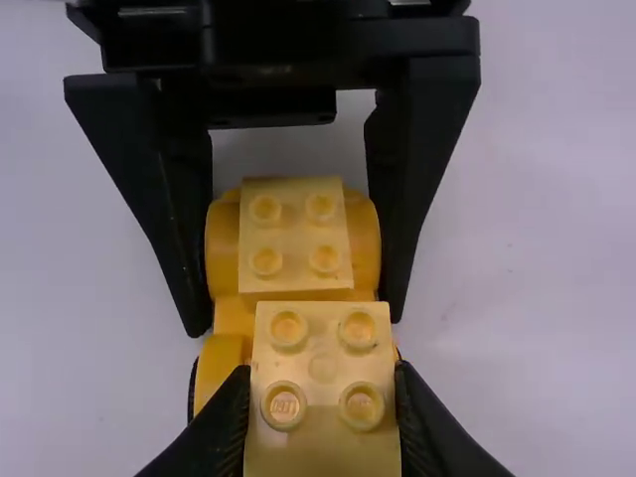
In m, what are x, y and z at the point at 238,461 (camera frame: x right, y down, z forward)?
(-0.015, 0.041, 0.073)

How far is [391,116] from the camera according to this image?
107 millimetres

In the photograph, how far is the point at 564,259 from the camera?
0.160 meters

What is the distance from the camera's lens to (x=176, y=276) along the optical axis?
11.3 centimetres

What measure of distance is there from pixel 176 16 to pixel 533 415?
0.525 ft

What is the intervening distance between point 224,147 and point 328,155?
4.7 cm

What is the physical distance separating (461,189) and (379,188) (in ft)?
0.224

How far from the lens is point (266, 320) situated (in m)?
0.090

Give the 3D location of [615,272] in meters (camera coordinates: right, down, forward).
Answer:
(0.122, 0.012, 0.159)

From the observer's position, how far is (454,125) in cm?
9.9

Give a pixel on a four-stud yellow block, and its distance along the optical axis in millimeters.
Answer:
[323, 370], 85 millimeters

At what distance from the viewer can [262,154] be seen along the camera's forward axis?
17.6 cm

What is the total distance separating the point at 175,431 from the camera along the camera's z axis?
123 millimetres

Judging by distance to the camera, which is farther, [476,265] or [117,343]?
[476,265]

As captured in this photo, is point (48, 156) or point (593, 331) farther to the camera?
point (48, 156)

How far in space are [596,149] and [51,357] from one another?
24.9 cm

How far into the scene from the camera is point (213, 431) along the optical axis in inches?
2.48

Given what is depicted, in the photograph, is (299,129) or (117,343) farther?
(299,129)
